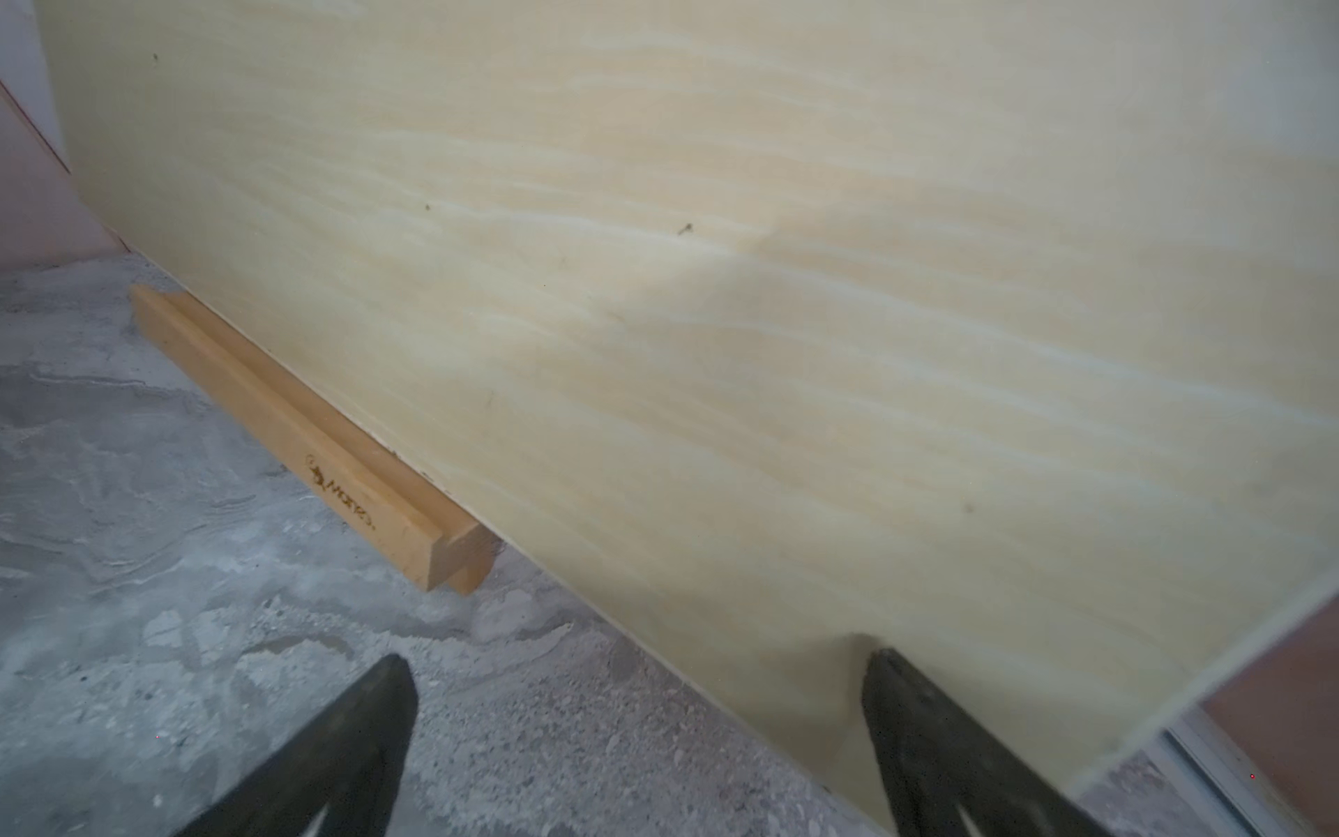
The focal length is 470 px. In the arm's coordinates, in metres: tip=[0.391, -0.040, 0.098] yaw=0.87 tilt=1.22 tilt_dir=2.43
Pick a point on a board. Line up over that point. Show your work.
Board: at (839, 312)
Where the gripper would land: (640, 763)
Gap right in the picture ≈ 0.032 m
Gap up in the picture ≈ 0.038 m
Picture right, in the arm's axes = (cos(yaw), sin(yaw)) = (cos(0.87), sin(0.87)) = (0.645, 0.764)
Picture up, in the arm's axes = (-sin(yaw), cos(yaw)) = (-0.764, 0.645)
Move = gap right × picture right + gap up × picture up = 0.032 × (0.645, 0.764) + 0.038 × (-0.764, 0.645) = (-0.008, 0.049) m
Goal = tip + move = (0.391, -0.040) + (-0.008, 0.049) = (0.383, 0.009) m
Distance to move = √((-0.008)² + 0.049²) = 0.050 m
Lined up to begin with (within 0.02 m)? 0.050 ≥ 0.02, so no
